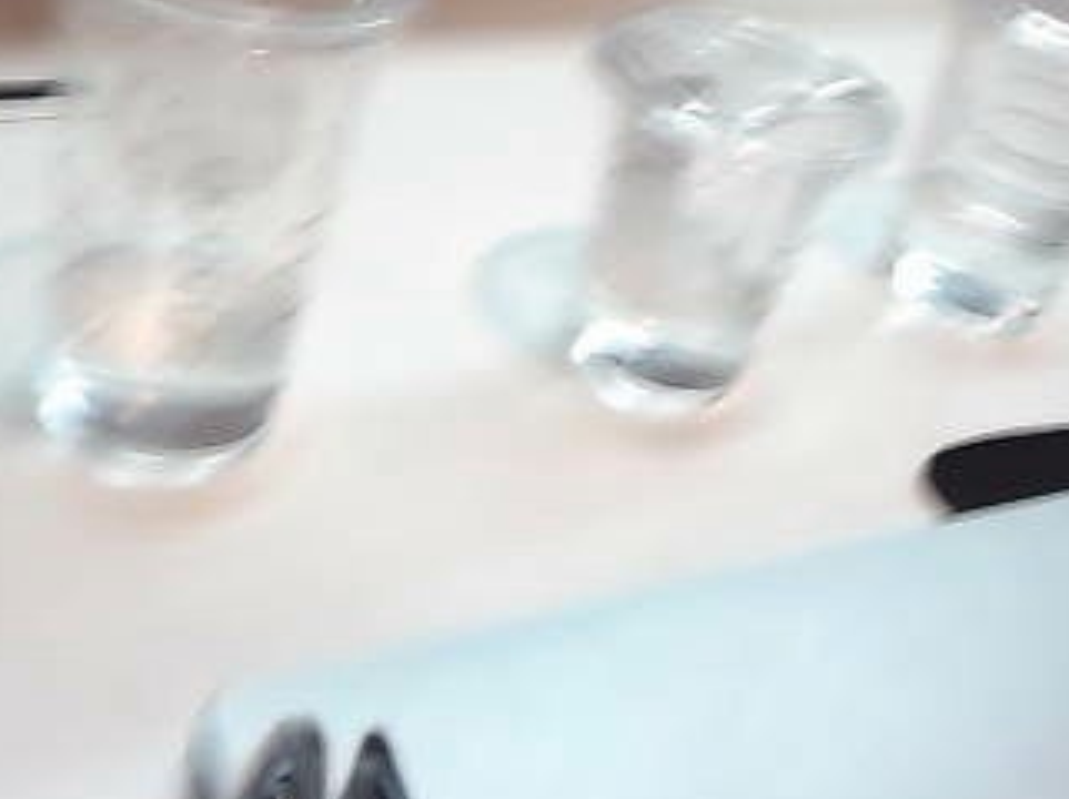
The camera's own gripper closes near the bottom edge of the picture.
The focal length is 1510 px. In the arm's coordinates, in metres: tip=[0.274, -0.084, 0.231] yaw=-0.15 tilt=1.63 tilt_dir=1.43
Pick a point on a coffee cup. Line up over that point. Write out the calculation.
Coffee cup: at (720, 201)
Going straight down, the gripper lands: below the picture
Gap right in the picture ≈ 0.093 m
Gap up in the picture ≈ 0.333 m
Picture right, in the arm's axes = (cos(yaw), sin(yaw)) = (cos(-0.15), sin(-0.15)) = (0.989, -0.149)
Picture up, in the arm's axes = (-sin(yaw), cos(yaw)) = (0.149, 0.989)
Move = gap right · picture right + gap up · picture up = 0.093 · (0.989, -0.149) + 0.333 · (0.149, 0.989) = (0.142, 0.315) m
Target = tip + move = (0.274, -0.084) + (0.142, 0.315) = (0.416, 0.231) m
Length of the move = √(0.142² + 0.315²) = 0.346 m
Lined up to begin with (within 0.02 m)? 0.346 ≥ 0.02, so no
